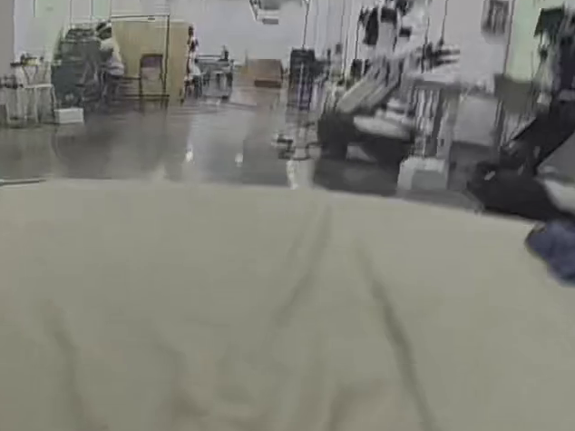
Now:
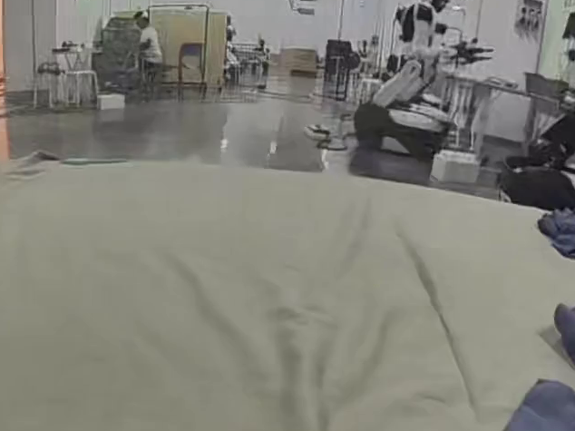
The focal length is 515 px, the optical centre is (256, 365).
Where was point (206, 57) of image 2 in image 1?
[167, 68]
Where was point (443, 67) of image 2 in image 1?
[408, 71]
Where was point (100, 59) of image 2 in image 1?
[59, 72]
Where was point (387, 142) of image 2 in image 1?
[352, 150]
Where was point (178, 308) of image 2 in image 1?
[35, 396]
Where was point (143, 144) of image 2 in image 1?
[105, 159]
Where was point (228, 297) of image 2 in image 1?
[108, 375]
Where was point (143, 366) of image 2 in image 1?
out of view
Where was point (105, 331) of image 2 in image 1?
out of view
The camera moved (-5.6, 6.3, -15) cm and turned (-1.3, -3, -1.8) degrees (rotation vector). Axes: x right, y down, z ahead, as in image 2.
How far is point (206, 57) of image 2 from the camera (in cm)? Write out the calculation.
Match in image 1: (167, 68)
Lens distortion: too large to triangulate
Estimated depth: about 632.1 cm
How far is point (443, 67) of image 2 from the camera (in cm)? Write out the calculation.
Match in image 1: (408, 71)
Lens distortion: too large to triangulate
Estimated depth: about 346.7 cm
